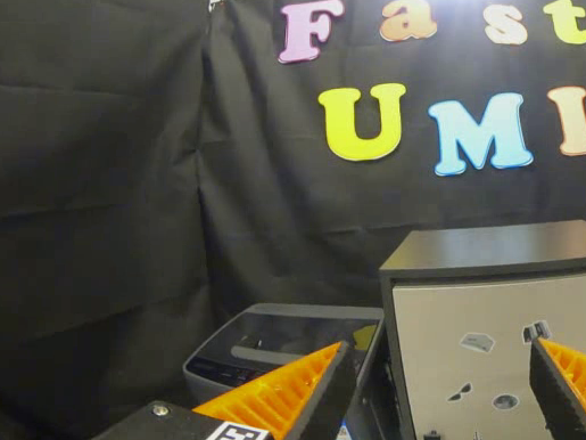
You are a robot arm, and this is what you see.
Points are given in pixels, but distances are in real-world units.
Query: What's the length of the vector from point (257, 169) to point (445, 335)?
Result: 1001 millimeters
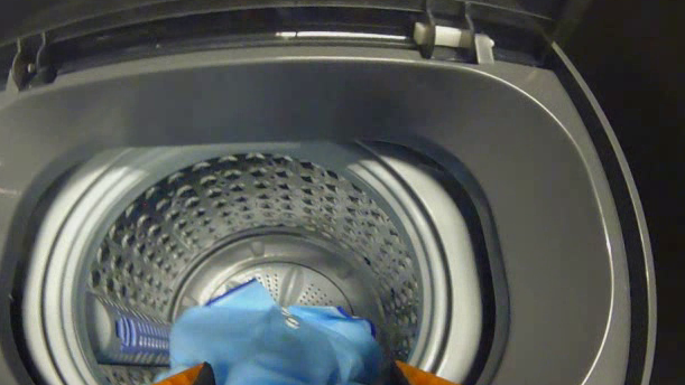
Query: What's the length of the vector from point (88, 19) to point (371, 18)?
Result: 145 millimeters
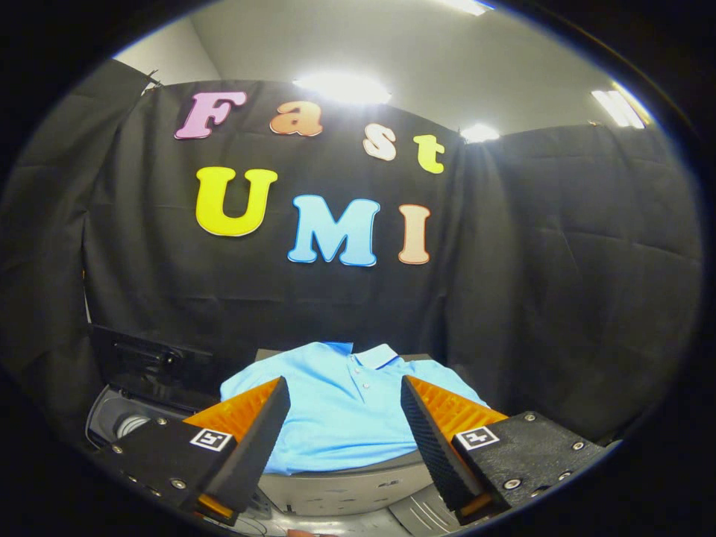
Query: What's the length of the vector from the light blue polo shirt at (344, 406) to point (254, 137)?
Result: 1062 millimeters
